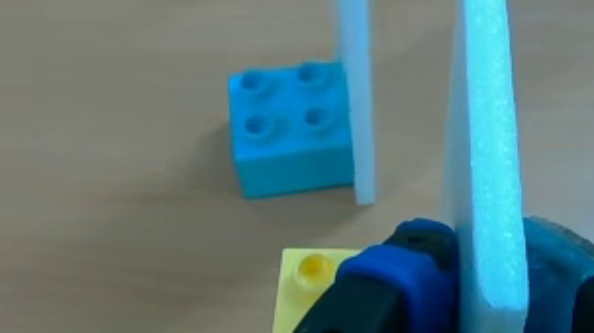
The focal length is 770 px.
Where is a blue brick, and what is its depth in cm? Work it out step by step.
Position in the image: (287, 112)
Opposite edges: (283, 70), (298, 190)
Apparent size = √((298 − 283)² + (190 − 70)²) = 121 px
Actual size ≈ 3.3 cm
Depth = focal length × actual size ÷ apparent size = 770 × 3.3 ÷ 121 = 21.0 cm
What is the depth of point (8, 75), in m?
0.239
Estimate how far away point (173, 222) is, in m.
0.215
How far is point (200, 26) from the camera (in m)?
0.253
